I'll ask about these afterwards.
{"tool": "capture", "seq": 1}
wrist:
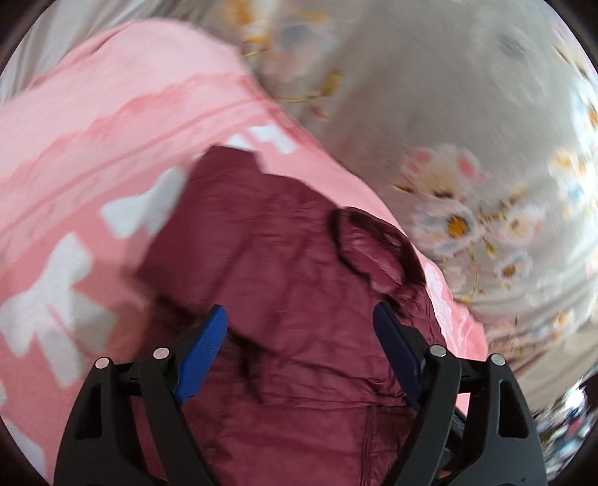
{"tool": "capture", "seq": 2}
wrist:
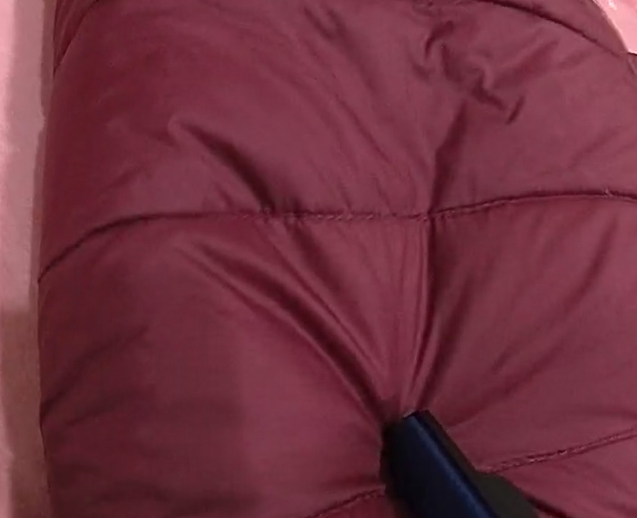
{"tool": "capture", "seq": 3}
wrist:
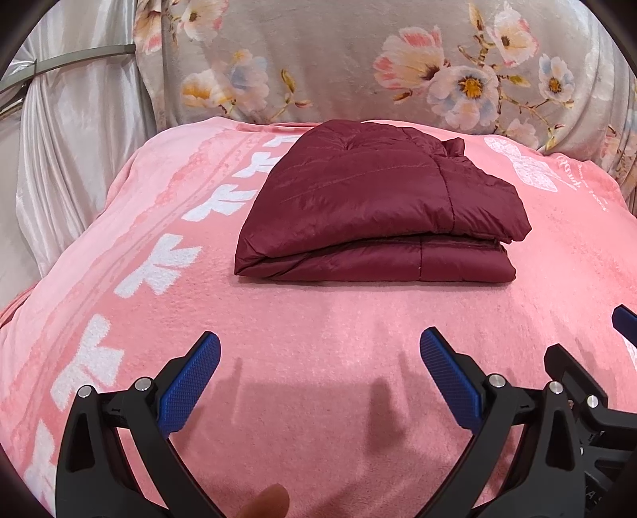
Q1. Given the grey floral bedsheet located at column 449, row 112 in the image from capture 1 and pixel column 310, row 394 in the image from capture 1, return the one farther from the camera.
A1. the grey floral bedsheet located at column 449, row 112 in the image from capture 1

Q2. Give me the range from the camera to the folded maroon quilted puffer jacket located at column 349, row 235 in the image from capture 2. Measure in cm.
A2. 11.0 cm

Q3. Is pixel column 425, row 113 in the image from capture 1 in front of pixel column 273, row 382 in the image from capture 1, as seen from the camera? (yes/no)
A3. no

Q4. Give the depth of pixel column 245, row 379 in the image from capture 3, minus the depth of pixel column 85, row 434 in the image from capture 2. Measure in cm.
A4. 4.8 cm

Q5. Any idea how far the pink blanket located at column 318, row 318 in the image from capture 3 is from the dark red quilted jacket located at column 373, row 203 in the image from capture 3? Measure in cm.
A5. 8.9 cm

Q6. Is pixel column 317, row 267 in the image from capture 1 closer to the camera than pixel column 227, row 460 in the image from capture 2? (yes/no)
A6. no

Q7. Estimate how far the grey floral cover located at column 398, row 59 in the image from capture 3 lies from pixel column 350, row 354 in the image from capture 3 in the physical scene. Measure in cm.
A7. 59.8 cm

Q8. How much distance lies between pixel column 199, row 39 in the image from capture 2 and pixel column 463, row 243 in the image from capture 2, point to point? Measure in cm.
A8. 7.2 cm

